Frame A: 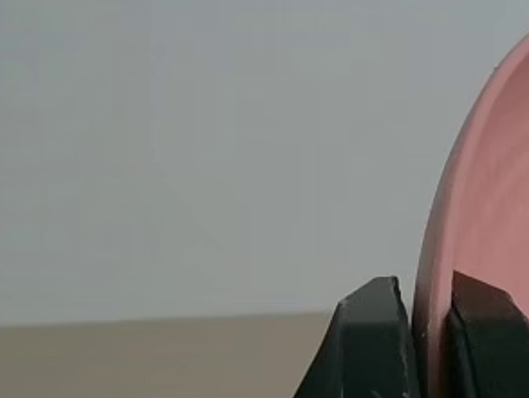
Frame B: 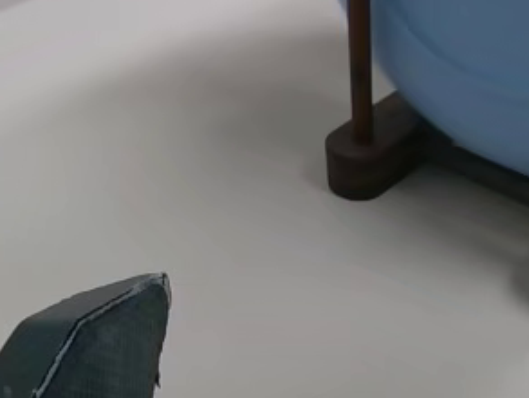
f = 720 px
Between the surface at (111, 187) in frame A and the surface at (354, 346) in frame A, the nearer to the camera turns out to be the surface at (354, 346) in frame A.
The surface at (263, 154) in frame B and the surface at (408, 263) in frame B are 8.2 centimetres apart.
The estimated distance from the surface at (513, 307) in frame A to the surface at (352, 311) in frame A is 1.8 centimetres.
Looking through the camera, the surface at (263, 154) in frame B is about 27.9 centimetres away.
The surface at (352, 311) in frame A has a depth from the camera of 7.9 centimetres.
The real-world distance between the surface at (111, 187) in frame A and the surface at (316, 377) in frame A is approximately 52.0 centimetres.
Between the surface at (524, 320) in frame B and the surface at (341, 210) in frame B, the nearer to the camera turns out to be the surface at (524, 320) in frame B.
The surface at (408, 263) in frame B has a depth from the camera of 22.2 centimetres.
